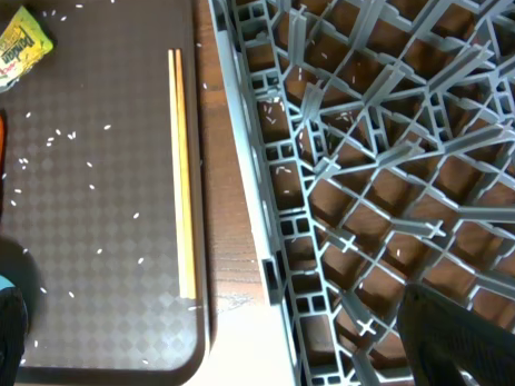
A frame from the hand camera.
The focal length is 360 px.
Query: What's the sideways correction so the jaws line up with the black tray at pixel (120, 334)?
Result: About 93 millimetres to the left.
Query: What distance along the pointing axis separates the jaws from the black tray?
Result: Around 186 millimetres to go.
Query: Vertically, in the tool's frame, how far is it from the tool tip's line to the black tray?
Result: 208 millimetres down in the tool frame.
